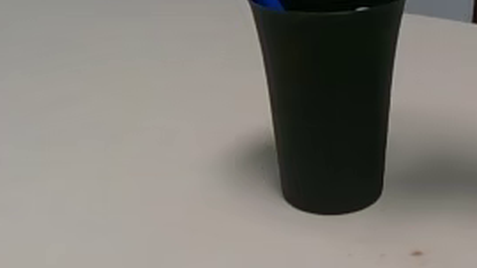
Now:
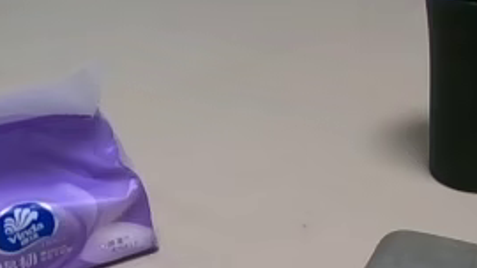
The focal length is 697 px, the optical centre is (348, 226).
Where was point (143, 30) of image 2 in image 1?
out of view
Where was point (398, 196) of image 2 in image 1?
[251, 229]
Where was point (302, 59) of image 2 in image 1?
[135, 86]
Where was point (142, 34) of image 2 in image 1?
out of view
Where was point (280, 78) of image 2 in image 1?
[111, 110]
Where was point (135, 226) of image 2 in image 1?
out of view
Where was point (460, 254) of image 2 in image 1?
out of view
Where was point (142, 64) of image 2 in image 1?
out of view
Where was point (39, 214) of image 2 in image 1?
out of view
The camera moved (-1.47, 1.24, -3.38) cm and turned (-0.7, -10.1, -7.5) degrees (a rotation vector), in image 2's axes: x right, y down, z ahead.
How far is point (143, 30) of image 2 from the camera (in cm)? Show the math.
Match in image 1: out of view, so can't triangulate
Depth by eye ≈ 68.8 cm
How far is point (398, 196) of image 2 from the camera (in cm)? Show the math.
Match in image 1: (251, 229)
Lens distortion: small
With the camera's turn undone = (251, 229) rotated by (0.7, 10.1, 7.5) degrees = (375, 216)
Disparity in x = 375 - 398 = -23 px
Pixels from centre = 375 - 348 = 27 px
Depth = (focal length * move right - pixels from centre * move ahead) / disparity = (697 * (-1.47) - 27 * (-3.38)) / (-23) = (-1024.59 - (-91.26)) / (-23) = -933.33 / (-23) = 40.6 cm
